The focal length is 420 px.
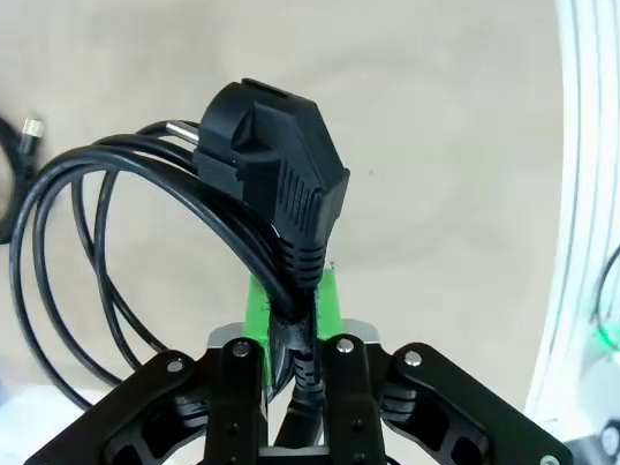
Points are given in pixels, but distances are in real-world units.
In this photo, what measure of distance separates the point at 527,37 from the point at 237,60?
0.19m

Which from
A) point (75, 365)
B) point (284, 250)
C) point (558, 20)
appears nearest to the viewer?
point (284, 250)

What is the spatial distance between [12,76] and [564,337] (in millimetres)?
684

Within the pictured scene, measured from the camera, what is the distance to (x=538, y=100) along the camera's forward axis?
0.804 feet

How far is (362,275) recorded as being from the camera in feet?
1.00

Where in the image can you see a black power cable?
(227, 220)

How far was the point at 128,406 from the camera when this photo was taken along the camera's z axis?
90 mm

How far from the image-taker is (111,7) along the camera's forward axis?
0.782 feet

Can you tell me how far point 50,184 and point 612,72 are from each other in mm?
517

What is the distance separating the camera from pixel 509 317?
0.31 meters

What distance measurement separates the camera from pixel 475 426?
0.272 ft

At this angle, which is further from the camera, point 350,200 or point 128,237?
point 128,237

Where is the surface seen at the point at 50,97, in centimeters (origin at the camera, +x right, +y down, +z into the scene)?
(-19.9, -10.4, 26.6)

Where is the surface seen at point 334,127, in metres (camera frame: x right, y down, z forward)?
(0.016, -0.068, 0.264)

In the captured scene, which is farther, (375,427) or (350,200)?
(350,200)

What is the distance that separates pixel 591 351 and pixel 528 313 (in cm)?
30.2

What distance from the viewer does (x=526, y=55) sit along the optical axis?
234mm

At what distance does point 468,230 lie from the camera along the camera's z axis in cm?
28.5
